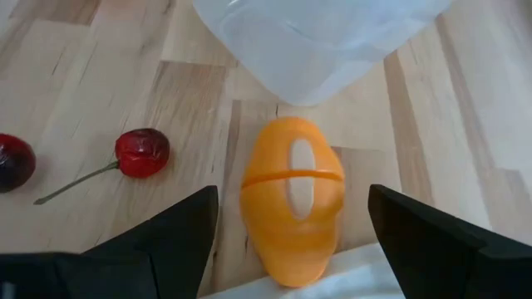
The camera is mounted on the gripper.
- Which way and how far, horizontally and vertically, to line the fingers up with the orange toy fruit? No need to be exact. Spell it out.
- zero centimetres to the left / one centimetre up
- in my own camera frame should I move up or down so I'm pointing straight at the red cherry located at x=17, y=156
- up
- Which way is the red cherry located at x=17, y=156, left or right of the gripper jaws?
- left
